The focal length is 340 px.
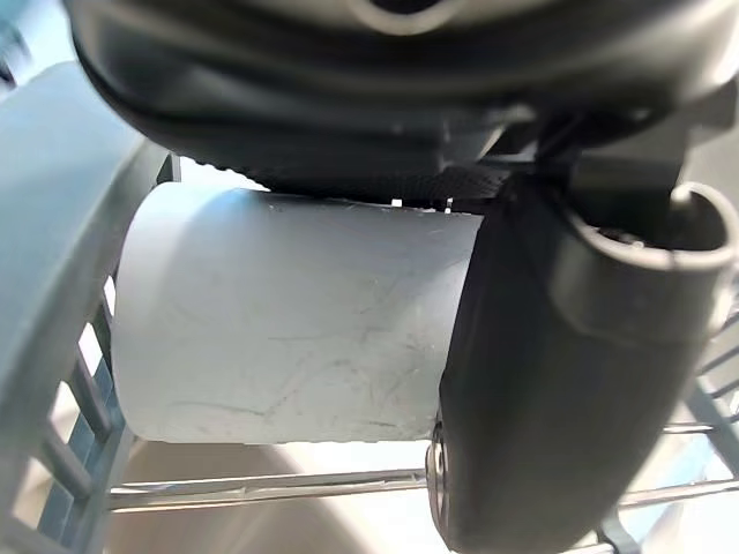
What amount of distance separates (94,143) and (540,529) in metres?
0.131

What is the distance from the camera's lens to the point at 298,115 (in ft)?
0.153

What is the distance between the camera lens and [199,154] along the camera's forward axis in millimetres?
55

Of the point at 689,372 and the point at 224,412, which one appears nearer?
the point at 689,372

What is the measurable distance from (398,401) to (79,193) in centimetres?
8.4

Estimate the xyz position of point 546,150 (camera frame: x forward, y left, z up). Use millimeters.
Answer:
(49, -23, 20)

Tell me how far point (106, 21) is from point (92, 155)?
0.059m

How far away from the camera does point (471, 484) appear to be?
66 mm

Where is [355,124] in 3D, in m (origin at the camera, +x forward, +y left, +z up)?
(0.047, 0.004, 0.023)

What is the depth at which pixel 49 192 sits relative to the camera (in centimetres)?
7.2

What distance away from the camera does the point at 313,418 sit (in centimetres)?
7.9

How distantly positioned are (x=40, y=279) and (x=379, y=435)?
0.073m

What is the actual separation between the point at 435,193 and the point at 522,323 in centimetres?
3.7

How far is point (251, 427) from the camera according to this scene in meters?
0.079

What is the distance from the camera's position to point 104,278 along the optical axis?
0.077 metres

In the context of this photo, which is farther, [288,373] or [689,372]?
[288,373]

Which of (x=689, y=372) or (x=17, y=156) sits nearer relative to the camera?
(x=689, y=372)

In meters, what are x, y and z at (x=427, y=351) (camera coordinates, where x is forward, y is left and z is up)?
(0.077, -0.009, -0.013)

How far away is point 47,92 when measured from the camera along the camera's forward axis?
93 millimetres

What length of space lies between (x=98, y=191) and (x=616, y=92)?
0.319 ft

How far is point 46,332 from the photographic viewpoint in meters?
0.061
